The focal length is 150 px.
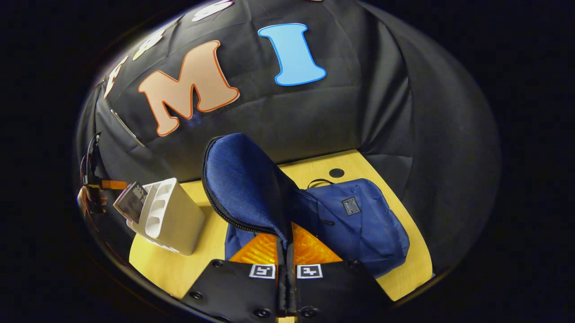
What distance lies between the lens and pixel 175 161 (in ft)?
1.587

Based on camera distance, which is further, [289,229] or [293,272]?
[289,229]

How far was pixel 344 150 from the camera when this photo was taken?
0.548 m

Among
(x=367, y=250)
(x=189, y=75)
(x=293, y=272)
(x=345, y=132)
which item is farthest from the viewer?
(x=345, y=132)

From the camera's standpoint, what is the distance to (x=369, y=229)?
0.765 ft

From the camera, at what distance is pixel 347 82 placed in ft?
1.161

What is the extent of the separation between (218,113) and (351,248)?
0.522m

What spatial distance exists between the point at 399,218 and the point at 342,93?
43.5 centimetres

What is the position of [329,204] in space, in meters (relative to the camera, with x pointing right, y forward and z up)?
(0.094, 0.306, -0.100)

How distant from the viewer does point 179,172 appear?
20.98 inches

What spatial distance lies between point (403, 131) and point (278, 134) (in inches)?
20.34

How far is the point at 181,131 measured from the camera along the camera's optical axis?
1.289 ft

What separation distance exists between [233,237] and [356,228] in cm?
26.0

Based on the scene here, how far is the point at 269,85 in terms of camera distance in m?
0.347

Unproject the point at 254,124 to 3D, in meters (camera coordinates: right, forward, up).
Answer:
(-0.106, 0.425, 0.146)

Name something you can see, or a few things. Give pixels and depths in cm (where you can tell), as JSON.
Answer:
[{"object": "bookshelf", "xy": [173, 220], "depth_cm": 25.7}, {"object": "blue schoolbag", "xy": [359, 220], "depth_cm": 25.9}, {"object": "book", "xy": [132, 202]}]

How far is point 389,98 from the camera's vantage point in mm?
375

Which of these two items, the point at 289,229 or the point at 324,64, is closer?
the point at 289,229
